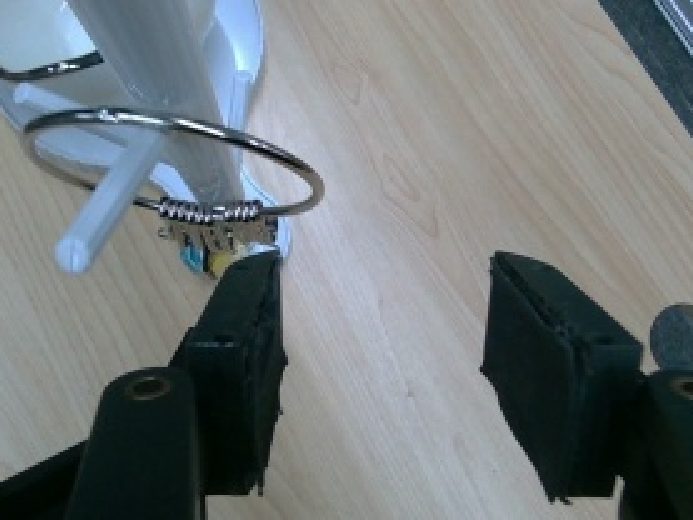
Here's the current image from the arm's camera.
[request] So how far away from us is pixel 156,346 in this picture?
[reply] Estimated at 0.307 m.
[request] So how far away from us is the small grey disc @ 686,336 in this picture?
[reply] Estimated at 0.342 m.
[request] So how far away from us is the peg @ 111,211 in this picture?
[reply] Estimated at 0.109 m.
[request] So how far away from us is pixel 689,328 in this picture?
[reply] Estimated at 0.343 m.
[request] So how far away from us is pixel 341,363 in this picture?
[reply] Estimated at 0.315 m.
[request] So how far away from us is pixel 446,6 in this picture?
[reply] Estimated at 0.364 m.
